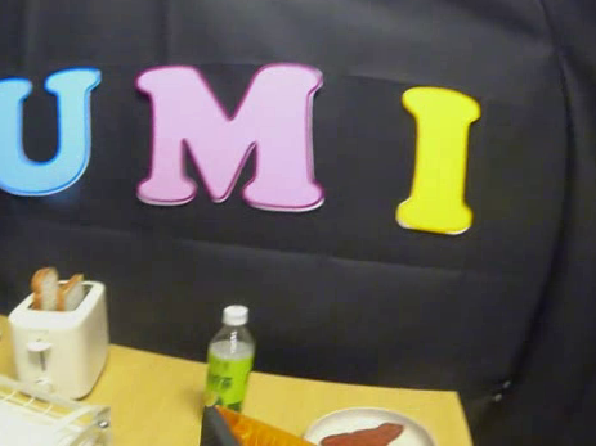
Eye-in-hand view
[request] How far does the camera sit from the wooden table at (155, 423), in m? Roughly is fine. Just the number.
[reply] 0.53
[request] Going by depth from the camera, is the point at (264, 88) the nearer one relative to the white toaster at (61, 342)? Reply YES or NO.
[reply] NO
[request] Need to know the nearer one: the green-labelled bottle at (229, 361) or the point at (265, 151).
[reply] green-labelled bottle at (229, 361)
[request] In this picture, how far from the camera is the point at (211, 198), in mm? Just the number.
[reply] 775
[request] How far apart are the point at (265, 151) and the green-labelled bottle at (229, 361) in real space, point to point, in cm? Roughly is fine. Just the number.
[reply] 44
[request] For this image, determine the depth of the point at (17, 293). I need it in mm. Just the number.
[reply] 797
